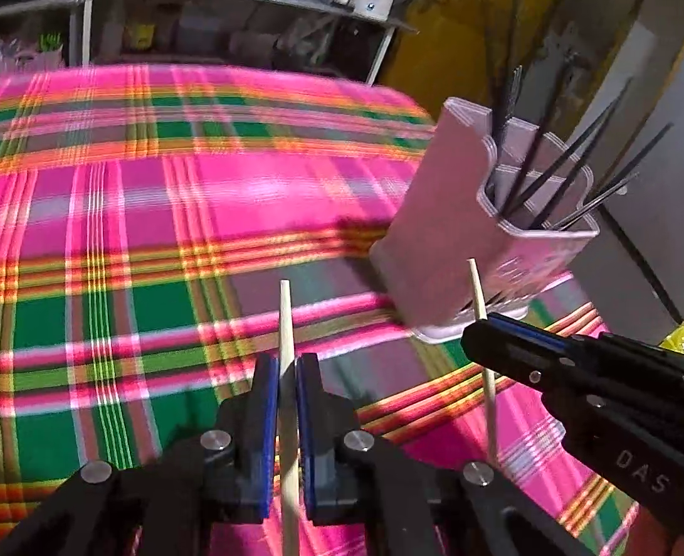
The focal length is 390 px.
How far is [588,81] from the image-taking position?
2953mm

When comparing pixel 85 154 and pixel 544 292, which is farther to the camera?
pixel 544 292

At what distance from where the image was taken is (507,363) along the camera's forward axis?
0.472 ft

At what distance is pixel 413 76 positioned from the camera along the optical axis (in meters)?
1.474

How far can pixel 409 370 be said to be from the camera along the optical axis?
0.252 meters

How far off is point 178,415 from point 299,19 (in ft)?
5.093

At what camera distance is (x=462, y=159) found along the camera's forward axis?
21.9cm

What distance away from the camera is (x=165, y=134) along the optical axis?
1.049 ft

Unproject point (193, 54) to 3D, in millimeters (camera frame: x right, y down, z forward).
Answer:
(-543, -857, 1210)

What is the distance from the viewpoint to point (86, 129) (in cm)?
28.8

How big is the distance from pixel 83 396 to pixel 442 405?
218 millimetres

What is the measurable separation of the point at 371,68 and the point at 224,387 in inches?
55.60

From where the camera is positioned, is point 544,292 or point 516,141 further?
point 544,292

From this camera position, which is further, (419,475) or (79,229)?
(79,229)

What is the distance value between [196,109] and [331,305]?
0.892ft

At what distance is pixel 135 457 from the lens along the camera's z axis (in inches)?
6.16

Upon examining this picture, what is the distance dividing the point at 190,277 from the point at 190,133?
17.6 cm

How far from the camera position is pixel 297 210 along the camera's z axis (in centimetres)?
31.2

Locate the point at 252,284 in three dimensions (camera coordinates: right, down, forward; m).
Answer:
(-0.059, 0.005, 0.251)

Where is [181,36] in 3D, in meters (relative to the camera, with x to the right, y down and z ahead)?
(-0.569, -0.903, 1.135)

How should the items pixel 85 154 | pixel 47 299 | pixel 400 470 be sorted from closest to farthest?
pixel 400 470, pixel 47 299, pixel 85 154

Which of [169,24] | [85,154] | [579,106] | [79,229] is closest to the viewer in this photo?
[79,229]

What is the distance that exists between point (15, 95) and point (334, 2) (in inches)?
45.57
